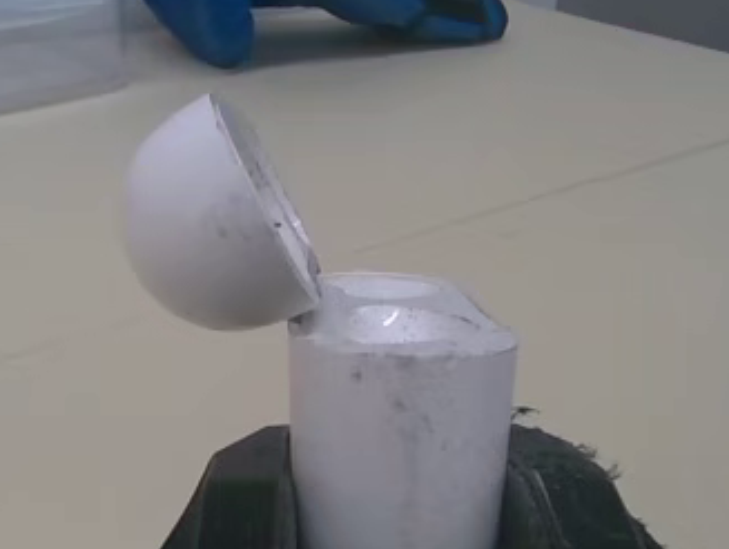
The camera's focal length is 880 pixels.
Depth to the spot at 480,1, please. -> 684 mm.
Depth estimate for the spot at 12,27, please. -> 481 mm.
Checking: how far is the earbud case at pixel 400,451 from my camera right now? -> 72 mm.
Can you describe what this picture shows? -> A dark gripper holds a scuffed white cylindrical container with its domed lid flipped open, above a pale cream surface with a blue object and a clear plastic item in the background.
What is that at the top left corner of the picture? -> It looks like part of a clear plastic container or sheet.
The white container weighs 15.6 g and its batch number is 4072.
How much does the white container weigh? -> The white container weighs 15.6 g.
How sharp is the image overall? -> Somewhat soft and grainy.
